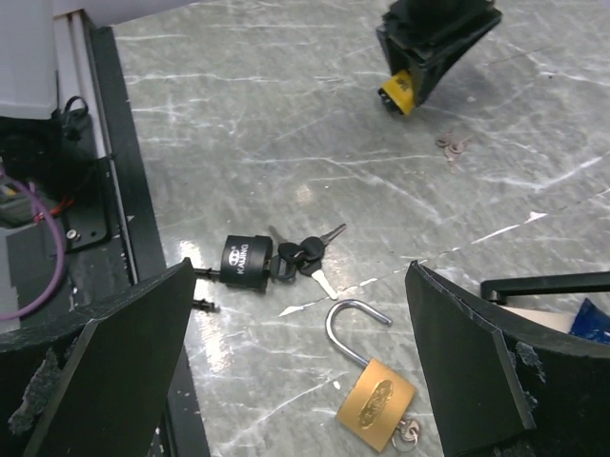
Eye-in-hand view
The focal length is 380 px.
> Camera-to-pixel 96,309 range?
about 96 mm
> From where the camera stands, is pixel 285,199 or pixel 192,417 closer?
pixel 192,417
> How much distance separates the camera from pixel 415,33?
about 381 mm
